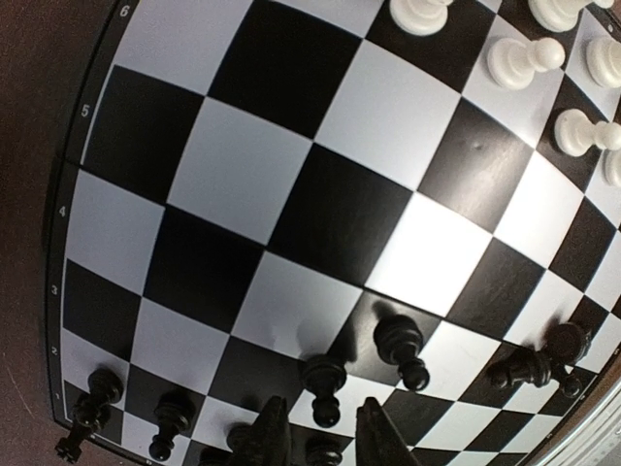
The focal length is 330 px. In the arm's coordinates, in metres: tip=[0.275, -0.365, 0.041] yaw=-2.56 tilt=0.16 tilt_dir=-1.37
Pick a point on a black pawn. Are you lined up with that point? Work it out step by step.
Black pawn: pixel (324, 374)
Going straight down, the gripper lands at: (322, 412)
Gap right in the picture ≈ 0.001 m
Gap up in the picture ≈ 0.009 m
Picture right, in the arm's axes = (cos(yaw), sin(yaw)) = (cos(-2.56), sin(-2.56)) = (-0.836, -0.549)
Picture up, in the arm's axes = (-sin(yaw), cos(yaw)) = (0.549, -0.836)
Move = gap right × picture right + gap up × picture up = 0.001 × (-0.836, -0.549) + 0.009 × (0.549, -0.836) = (0.004, -0.008) m
New position = tip + move = (0.275, -0.365) + (0.004, -0.008) = (0.279, -0.373) m
Distance to move = √(0.004² + (-0.008)²) = 0.009 m
Lined up (within 0.02 m)? 0.009 < 0.02, so yes
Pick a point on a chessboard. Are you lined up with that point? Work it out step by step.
Chessboard: pixel (283, 169)
Going straight down, the gripper lands at: (322, 412)
Gap right in the picture ≈ -0.010 m
Gap up in the picture ≈ 0.071 m
Picture right, in the arm's axes = (cos(yaw), sin(yaw)) = (cos(-2.56), sin(-2.56)) = (-0.836, -0.549)
Picture up, in the arm's axes = (-sin(yaw), cos(yaw)) = (0.549, -0.836)
Move = gap right × picture right + gap up × picture up = -0.010 × (-0.836, -0.549) + 0.071 × (0.549, -0.836) = (0.047, -0.054) m
New position = tip + move = (0.275, -0.365) + (0.047, -0.054) = (0.322, -0.419) m
Distance to move = √(0.047² + (-0.054)²) = 0.072 m
Lined up (within 0.02 m)? 0.072 ≥ 0.02, so no
